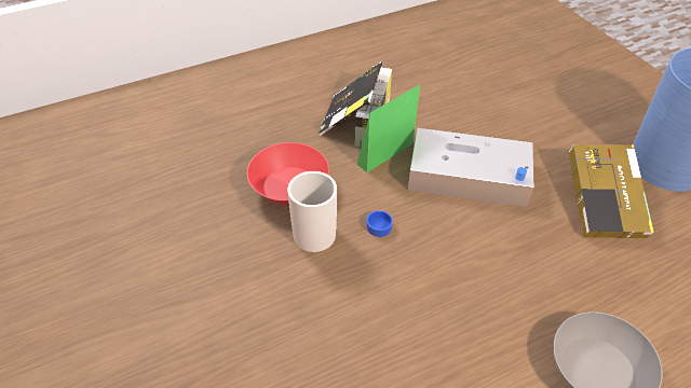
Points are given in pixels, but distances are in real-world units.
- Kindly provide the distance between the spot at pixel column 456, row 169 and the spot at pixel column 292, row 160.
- 247 mm
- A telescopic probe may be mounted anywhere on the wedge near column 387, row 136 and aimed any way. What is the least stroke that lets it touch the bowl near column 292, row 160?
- 56 mm
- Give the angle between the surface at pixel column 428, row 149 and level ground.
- 0 deg
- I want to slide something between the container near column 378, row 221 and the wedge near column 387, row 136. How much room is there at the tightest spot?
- 91 mm
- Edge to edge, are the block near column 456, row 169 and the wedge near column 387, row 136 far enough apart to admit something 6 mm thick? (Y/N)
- Y
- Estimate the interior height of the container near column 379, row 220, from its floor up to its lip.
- 13 mm
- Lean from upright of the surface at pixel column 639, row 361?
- 34 deg
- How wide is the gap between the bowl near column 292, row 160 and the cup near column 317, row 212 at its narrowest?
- 7 mm
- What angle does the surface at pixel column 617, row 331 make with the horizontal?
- 62 deg
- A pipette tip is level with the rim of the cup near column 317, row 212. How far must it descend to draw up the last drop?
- 91 mm
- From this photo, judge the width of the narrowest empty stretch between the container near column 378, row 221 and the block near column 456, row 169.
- 67 mm
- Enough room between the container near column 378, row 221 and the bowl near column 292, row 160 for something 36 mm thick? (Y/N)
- Y
